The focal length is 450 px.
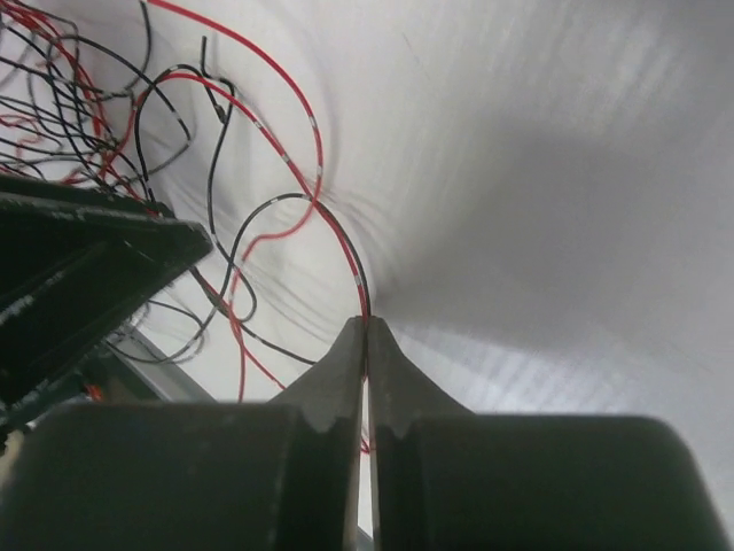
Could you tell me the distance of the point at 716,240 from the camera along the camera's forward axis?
9.7 centimetres

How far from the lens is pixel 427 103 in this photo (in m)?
0.121

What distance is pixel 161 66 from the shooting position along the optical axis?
17.3 centimetres

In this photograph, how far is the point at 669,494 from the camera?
0.095 ft

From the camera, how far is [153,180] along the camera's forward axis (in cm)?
20.4

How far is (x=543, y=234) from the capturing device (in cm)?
11.7

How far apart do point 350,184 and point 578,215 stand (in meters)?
0.069

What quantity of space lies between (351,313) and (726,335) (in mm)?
111

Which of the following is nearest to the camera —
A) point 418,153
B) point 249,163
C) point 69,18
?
point 418,153

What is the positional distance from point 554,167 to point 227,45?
11.4 centimetres

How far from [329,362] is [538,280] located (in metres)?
0.062

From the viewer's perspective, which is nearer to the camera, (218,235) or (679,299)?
(679,299)

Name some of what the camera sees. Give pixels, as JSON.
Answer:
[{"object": "black cable", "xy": [354, 253]}]

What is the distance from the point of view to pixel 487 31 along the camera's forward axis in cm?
10.6

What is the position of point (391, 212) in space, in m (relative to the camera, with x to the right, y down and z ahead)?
(0.008, -0.019, 0.140)

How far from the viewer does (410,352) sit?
159 mm

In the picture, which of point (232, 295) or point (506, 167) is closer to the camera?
point (506, 167)

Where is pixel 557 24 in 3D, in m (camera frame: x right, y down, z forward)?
(0.042, -0.055, 0.098)
